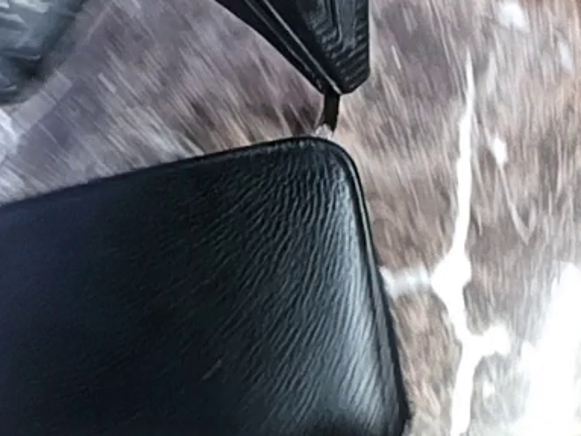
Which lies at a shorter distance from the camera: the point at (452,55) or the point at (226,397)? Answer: the point at (226,397)
